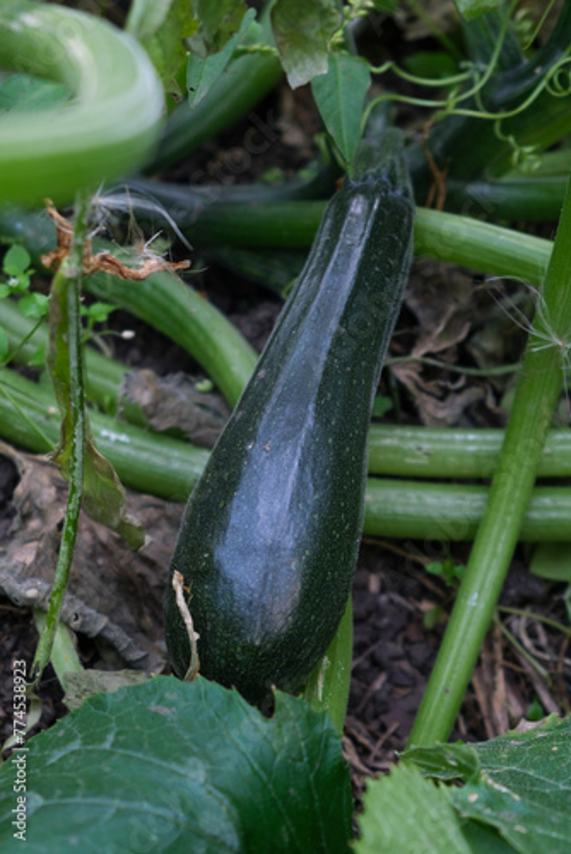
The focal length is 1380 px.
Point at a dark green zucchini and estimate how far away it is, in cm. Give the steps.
Pixel: (300, 455)
Opposite edges: (228, 685), (392, 132)
Size in pixels = √((392 − 228)² + (685 − 132)²) = 577 px
True size ≈ 22.0 cm
Depth = focal length × true size ÷ size in pixels = 1380 × 22.0 ÷ 577 = 52.6 cm
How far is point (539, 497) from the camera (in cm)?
62.8
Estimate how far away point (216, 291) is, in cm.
75.1
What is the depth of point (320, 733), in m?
0.473
